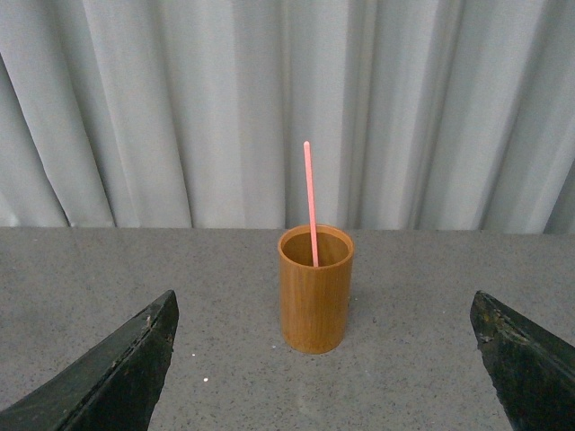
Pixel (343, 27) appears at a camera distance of 48 centimeters.
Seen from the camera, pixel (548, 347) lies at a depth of 7 centimeters.
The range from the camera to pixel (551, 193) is 61 centimeters.
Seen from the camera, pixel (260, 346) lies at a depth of 43 centimeters.
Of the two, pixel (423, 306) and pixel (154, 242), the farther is pixel (154, 242).
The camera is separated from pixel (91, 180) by 61 centimeters.
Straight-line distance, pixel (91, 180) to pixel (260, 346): 42 centimeters.
